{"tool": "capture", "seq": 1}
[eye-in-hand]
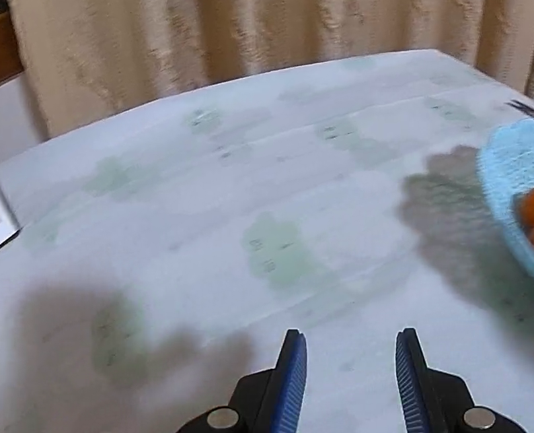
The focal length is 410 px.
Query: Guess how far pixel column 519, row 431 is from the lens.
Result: 60 millimetres
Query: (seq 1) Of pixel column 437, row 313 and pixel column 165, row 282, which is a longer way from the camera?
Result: Pixel column 165, row 282
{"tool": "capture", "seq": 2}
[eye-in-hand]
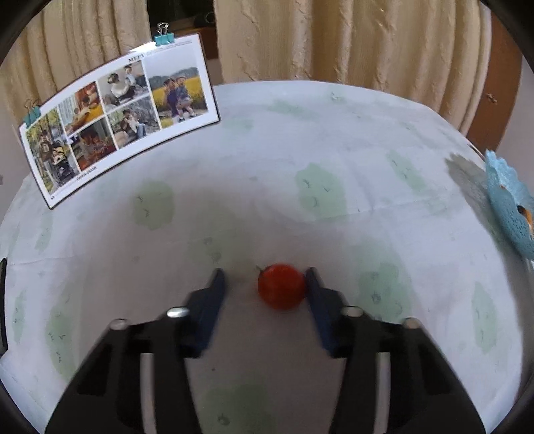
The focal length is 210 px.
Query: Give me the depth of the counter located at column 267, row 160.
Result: 201 millimetres
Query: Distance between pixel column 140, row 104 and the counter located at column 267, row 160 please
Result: 182 millimetres
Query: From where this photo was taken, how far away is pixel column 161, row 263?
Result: 132 millimetres
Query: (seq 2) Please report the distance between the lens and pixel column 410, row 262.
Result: 127 millimetres
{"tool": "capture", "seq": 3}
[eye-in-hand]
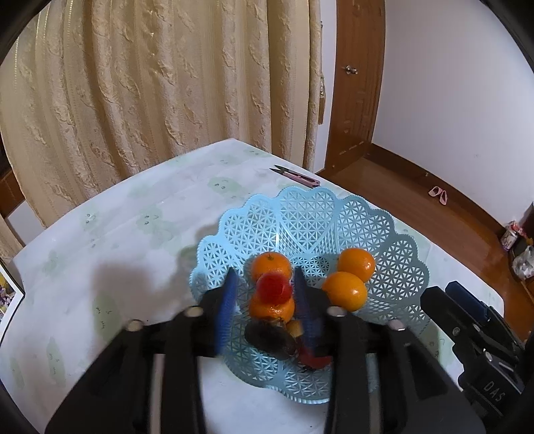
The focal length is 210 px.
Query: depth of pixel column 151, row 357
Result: 60 millimetres
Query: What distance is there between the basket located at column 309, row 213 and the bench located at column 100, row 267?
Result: 295 millimetres
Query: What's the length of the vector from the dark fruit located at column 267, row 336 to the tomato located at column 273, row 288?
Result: 35 millimetres
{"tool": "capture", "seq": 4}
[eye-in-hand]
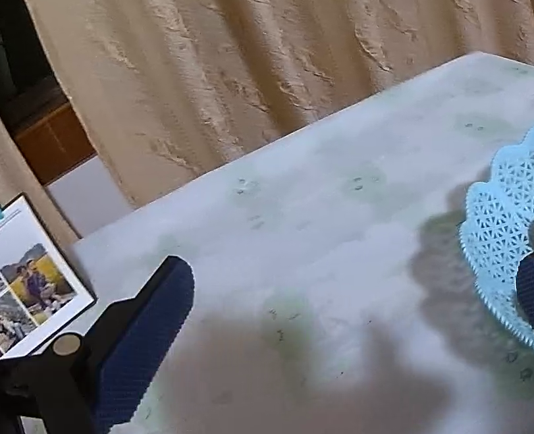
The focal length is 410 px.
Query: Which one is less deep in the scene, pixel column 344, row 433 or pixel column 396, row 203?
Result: Pixel column 344, row 433
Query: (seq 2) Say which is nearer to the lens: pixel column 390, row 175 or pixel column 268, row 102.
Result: Pixel column 390, row 175
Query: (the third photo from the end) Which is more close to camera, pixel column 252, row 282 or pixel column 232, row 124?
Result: Pixel column 252, row 282
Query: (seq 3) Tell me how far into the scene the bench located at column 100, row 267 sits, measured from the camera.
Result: 214 millimetres
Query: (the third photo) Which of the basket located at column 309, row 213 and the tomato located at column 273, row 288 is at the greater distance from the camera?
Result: The basket
